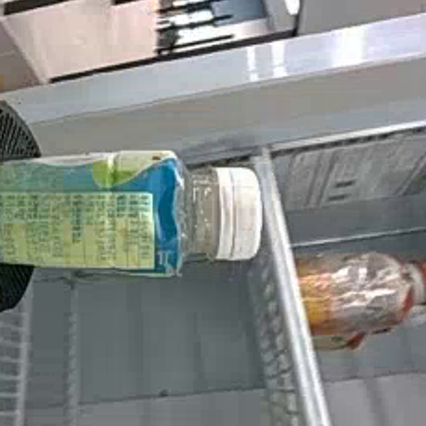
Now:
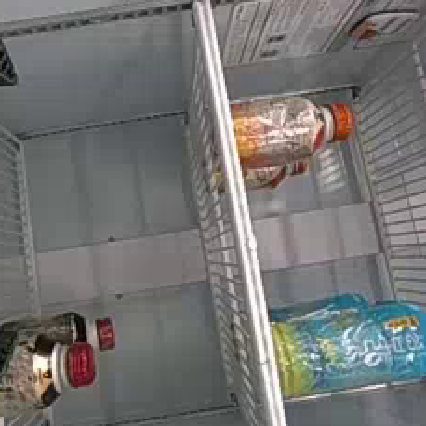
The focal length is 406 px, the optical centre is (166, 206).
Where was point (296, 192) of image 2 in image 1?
[382, 352]
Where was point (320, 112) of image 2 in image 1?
[407, 271]
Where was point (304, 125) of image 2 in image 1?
[387, 286]
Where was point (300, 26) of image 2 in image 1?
[370, 171]
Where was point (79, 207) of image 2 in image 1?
[130, 353]
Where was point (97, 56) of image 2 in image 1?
hidden
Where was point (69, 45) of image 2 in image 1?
hidden
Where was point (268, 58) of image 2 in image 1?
[337, 202]
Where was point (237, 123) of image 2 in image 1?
[305, 284]
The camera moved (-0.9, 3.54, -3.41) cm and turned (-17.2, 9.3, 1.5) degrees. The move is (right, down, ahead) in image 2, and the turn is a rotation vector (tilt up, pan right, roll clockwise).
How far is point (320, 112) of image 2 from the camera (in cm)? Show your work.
Same point in image 1: (407, 271)
Lens distortion: small
With the camera's turn undone = (407, 271) rotated by (17.2, -9.3, -1.5) degrees = (325, 143)
Disparity in y = 143 - 112 = 31 px
Pixels from centre = 143 - 206 = -63 px
Depth = (focal length · move down - pixels from centre · move ahead) / disparity = (406 · 3.54 - (-63) · (-3.41)) / 31 = (1437.24 - 214.83) / 31 = 1222.41 / 31 = 39.4 cm
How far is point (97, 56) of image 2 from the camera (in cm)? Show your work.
Same point in image 1: hidden, so can't triangulate
Estimated depth ≈ 45.5 cm
